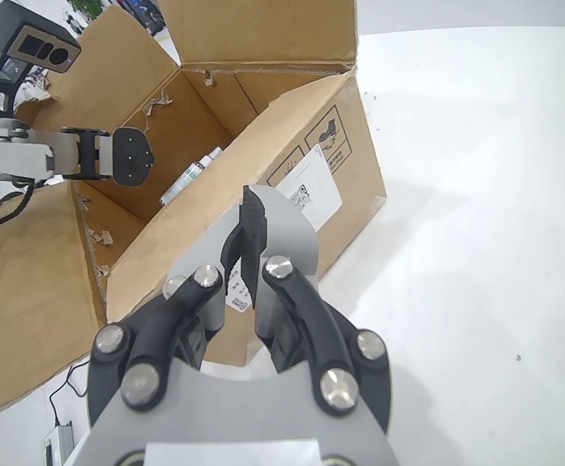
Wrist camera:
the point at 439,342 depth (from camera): 8.8 inches
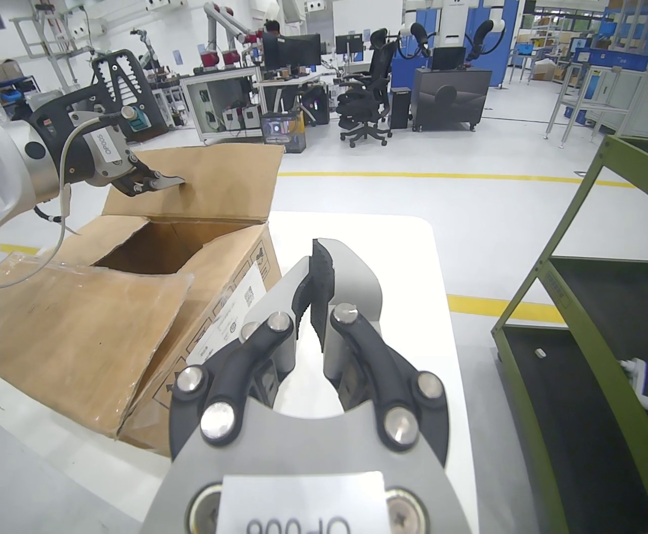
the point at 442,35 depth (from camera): 96.6 inches
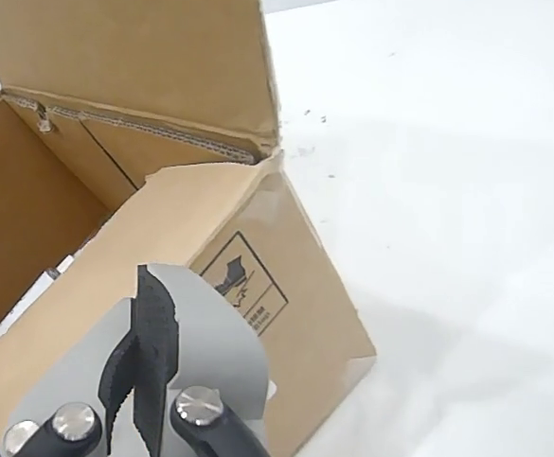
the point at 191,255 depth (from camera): 6.1 inches
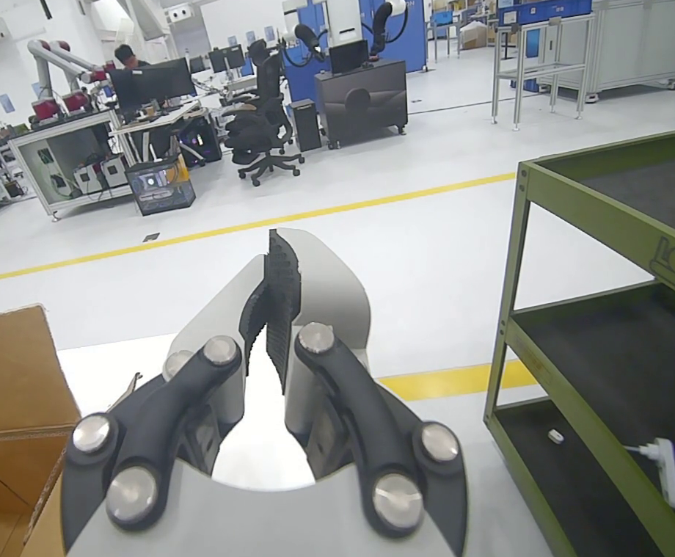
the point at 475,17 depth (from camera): 224.2 inches
